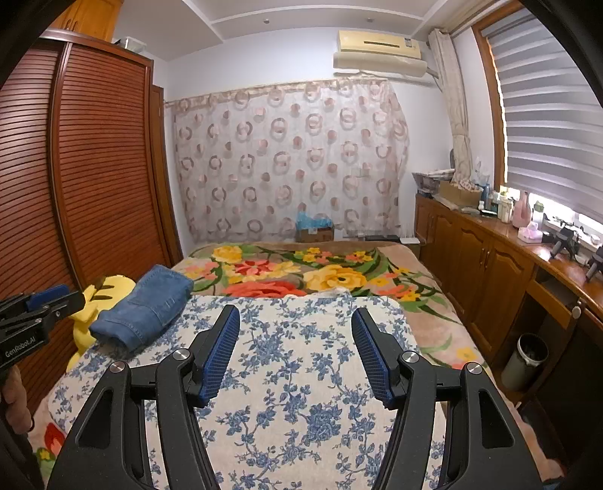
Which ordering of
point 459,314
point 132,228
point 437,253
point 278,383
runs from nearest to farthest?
point 278,383 < point 132,228 < point 459,314 < point 437,253

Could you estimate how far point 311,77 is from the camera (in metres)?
1.706

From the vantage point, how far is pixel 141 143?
1.054m

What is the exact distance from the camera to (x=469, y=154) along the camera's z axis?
146.5 cm

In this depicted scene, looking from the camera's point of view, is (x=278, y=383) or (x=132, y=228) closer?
(x=278, y=383)

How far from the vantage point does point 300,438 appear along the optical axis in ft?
0.729

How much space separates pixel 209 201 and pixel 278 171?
763 millimetres

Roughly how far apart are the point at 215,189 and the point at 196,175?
260 mm

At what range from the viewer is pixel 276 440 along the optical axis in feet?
0.723

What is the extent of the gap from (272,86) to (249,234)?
1482 mm

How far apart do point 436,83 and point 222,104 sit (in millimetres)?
2172

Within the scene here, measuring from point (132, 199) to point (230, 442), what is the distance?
1.281 m

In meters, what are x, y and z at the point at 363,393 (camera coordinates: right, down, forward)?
(0.100, 0.208, 0.279)

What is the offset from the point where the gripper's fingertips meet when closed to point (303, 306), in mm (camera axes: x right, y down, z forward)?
(17, 87, 366)

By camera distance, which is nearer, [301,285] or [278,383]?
[278,383]

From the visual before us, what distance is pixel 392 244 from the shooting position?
1.505 meters

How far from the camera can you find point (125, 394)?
0.047 meters

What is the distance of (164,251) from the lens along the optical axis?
1365mm

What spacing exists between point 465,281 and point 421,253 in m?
0.784

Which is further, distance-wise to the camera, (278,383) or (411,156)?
(411,156)

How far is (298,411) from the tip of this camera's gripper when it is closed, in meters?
0.229

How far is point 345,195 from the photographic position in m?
2.104

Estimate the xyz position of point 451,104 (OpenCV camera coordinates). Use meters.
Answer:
(1.380, -1.276, 1.386)

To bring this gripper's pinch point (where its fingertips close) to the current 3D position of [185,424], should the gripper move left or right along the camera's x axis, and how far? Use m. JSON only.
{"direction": "left", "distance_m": 0.030}

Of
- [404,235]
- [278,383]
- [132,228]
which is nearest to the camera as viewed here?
[278,383]

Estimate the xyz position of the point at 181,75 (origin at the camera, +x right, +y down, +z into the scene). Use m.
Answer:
(-1.206, -1.857, 1.730)

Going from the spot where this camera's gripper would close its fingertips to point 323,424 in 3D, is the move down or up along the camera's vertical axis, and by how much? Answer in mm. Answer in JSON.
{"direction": "down", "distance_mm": 193}
